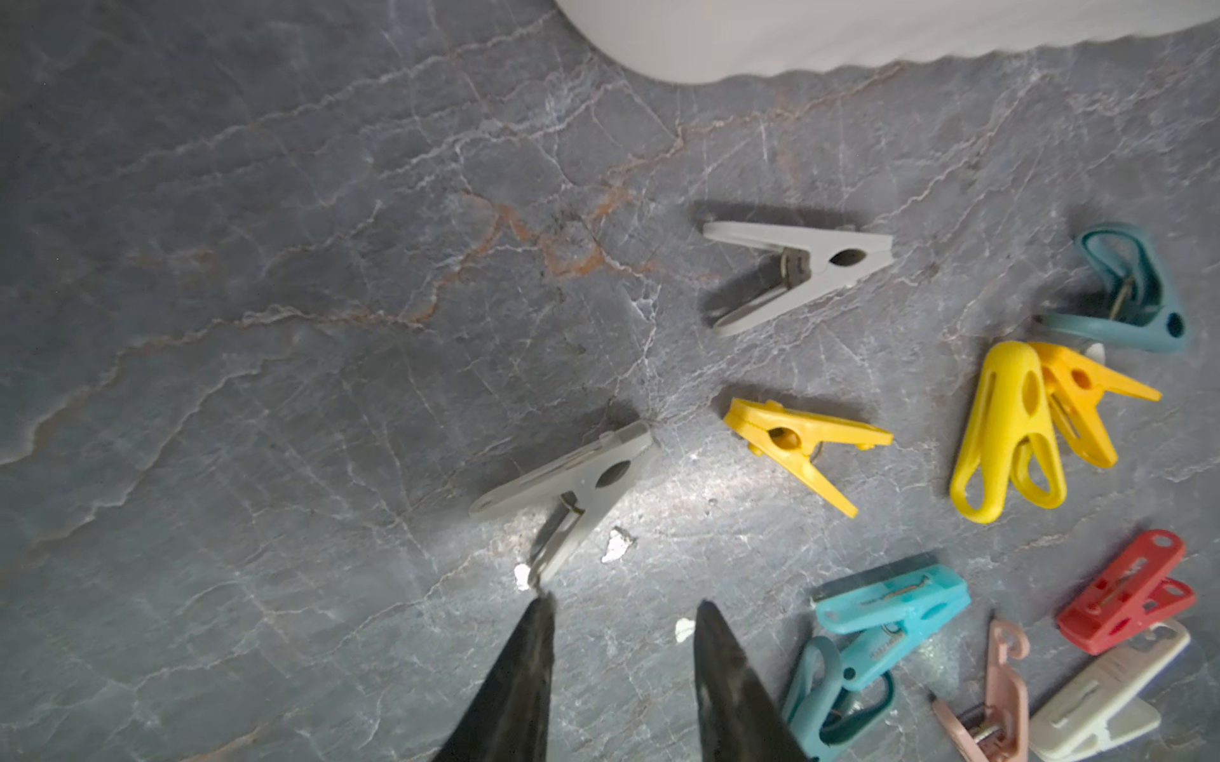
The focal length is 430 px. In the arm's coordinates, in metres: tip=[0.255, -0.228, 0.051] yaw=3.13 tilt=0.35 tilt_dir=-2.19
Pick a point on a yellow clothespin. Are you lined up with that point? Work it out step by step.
Yellow clothespin: pixel (1082, 379)
Going straight down, the gripper lands at: (595, 530)
Offset right in the image ≈ 0.169 m
Offset up in the image ≈ 0.038 m
Image right, in the arm's axes = (cos(yaw), sin(yaw)) = (cos(3.13), sin(3.13)) = (-1.000, 0.012)
Image up, in the arm's axes = (-sin(yaw), cos(yaw)) = (-0.012, -1.000)
Move = offset right × image right + offset up × image up = 0.169 × (-1.000, 0.012) + 0.038 × (-0.012, -1.000) = (-0.169, -0.036) m
Target = tip + move = (0.255, -0.228) + (-0.169, -0.036) = (0.086, -0.264) m
Length of the move = √((-0.169)² + (-0.036)²) = 0.173 m
Lined up (within 0.02 m)? 0.173 ≥ 0.02, so no
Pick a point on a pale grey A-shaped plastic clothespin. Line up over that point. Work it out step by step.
Pale grey A-shaped plastic clothespin: pixel (828, 260)
Going straight down, the gripper lands at: (595, 530)
Offset right in the image ≈ 0.065 m
Offset up in the image ≈ 0.075 m
Image right, in the arm's axes = (cos(yaw), sin(yaw)) = (cos(3.13), sin(3.13)) = (-1.000, 0.012)
Image up, in the arm's axes = (-sin(yaw), cos(yaw)) = (-0.012, -1.000)
Move = offset right × image right + offset up × image up = 0.065 × (-1.000, 0.012) + 0.075 × (-0.012, -1.000) = (-0.066, -0.074) m
Target = tip + move = (0.255, -0.228) + (-0.066, -0.074) = (0.189, -0.302) m
Length of the move = √((-0.066)² + (-0.074)²) = 0.099 m
Lined up to begin with (within 0.02 m)? 0.099 ≥ 0.02, so no
